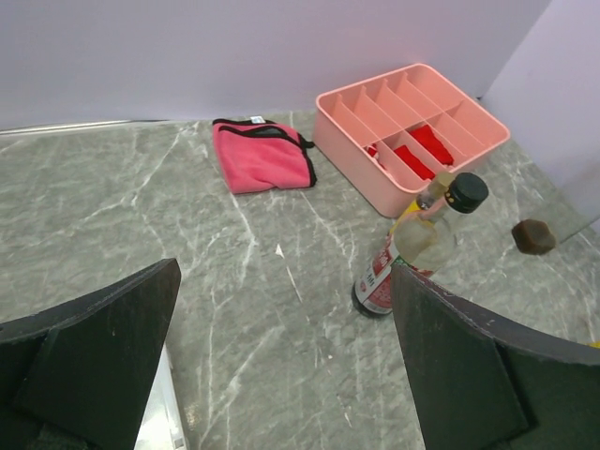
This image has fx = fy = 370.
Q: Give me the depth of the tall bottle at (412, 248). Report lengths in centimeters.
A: 37.0
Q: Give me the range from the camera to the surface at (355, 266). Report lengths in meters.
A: 0.541
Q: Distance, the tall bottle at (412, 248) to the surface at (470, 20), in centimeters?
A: 56.3
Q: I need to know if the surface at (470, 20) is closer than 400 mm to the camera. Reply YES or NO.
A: NO
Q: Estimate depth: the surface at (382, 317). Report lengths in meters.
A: 0.504
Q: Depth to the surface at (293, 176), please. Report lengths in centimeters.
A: 58.9
